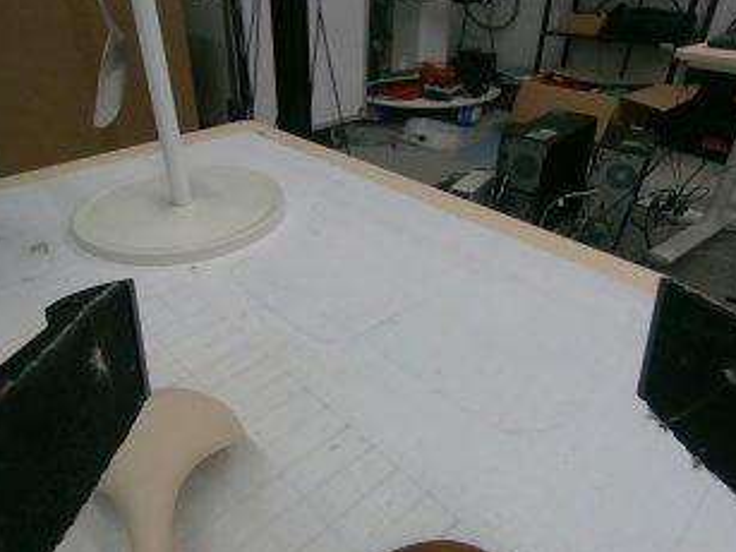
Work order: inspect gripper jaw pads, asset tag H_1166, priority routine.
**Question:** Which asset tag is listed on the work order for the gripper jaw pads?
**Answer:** The asset tag listed is H_1166.

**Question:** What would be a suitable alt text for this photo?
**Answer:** A robot gripper's dark jaws over a white tabletop with a pale utensil and a round-based stand, in a cluttered room.

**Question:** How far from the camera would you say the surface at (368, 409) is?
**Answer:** Around 0.310 metres

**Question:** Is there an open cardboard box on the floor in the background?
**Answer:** Yes, an open cardboard box sits in the background.

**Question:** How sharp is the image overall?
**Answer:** Somewhat soft and grainy

